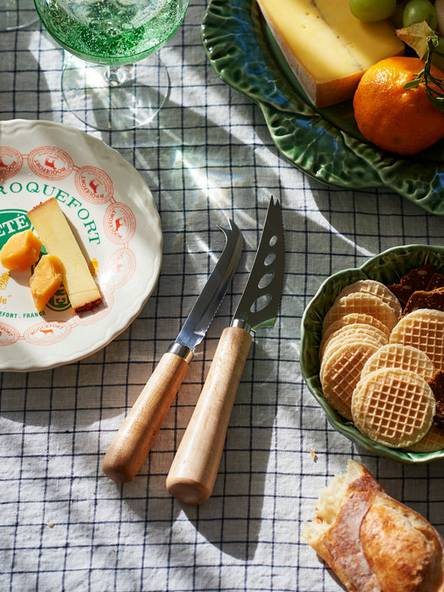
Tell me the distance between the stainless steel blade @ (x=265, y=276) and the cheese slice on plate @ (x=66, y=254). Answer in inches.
~5.5 in

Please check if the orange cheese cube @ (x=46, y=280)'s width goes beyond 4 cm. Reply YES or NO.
NO

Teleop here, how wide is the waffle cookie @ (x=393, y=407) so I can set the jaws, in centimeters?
~5.2 cm

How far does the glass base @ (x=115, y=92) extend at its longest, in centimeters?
~8.2 cm

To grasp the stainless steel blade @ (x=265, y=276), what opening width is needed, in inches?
~0.9 in

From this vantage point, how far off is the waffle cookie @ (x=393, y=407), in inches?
~22.7 in

